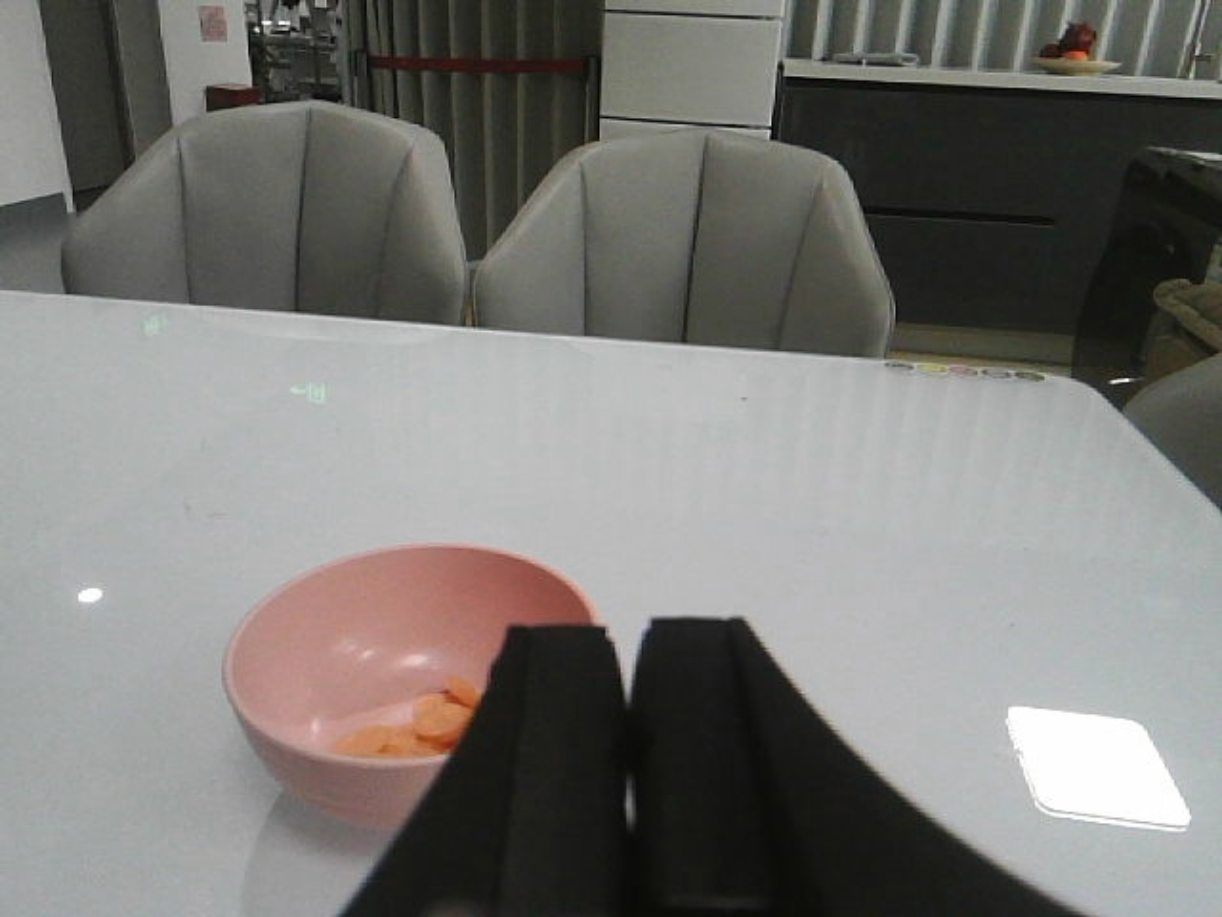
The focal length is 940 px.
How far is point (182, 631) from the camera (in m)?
0.443
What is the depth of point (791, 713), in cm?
9.1
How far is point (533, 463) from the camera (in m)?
0.630
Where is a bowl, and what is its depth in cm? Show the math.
Location: (333, 658)
Endpoints: (271, 774), (488, 548)
Size in pixels = sqrt((488 - 271)**2 + (774 - 548)**2) = 313 px
Physical size ~ 12.8 cm
Depth = focal length * physical size / size in pixels = 940 * 12.8 / 313 = 38.4 cm
